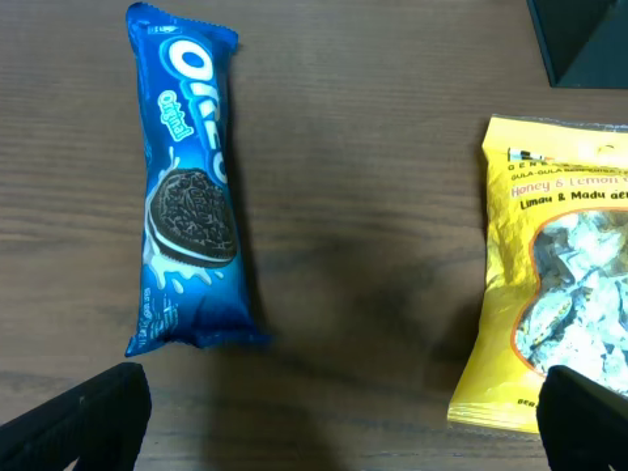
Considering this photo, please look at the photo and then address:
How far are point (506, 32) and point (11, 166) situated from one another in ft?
1.015

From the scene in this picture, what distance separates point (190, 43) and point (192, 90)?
3.4 cm

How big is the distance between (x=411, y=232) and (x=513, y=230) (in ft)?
0.165

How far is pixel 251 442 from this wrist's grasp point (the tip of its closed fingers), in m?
0.107

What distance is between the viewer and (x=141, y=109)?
20.8 cm

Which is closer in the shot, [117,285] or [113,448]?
[113,448]

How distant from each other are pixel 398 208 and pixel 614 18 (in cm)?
14.7

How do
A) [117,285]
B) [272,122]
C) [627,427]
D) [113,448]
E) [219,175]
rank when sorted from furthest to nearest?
[272,122], [117,285], [219,175], [113,448], [627,427]

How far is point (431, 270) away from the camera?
0.210m

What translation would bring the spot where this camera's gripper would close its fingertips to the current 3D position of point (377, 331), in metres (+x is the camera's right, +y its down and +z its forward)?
(0.025, 0.011, 0.104)

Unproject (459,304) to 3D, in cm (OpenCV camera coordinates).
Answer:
(7.1, 3.4, 20.3)

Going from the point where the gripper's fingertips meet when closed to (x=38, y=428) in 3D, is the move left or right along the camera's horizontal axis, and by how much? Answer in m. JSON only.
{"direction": "left", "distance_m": 0.047}

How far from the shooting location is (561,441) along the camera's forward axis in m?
0.082

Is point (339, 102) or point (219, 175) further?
point (339, 102)

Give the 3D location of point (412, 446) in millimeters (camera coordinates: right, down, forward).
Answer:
(43, 91, 180)

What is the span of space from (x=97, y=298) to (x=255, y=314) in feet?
0.249

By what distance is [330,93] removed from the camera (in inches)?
10.00

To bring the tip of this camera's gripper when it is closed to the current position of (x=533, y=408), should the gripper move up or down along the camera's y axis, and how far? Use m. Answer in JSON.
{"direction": "down", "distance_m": 0.033}

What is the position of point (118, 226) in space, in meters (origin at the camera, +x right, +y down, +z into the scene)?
(-0.099, -0.004, 0.222)

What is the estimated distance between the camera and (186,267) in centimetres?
16.8

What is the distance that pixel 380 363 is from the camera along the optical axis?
194 mm

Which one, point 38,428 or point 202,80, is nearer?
point 38,428

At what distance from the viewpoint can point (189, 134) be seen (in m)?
0.193

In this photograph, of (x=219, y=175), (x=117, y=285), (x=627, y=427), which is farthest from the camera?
(x=117, y=285)

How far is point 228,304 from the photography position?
6.79 inches

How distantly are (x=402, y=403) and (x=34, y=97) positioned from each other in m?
0.263

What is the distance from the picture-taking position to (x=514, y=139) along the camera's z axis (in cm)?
21.8
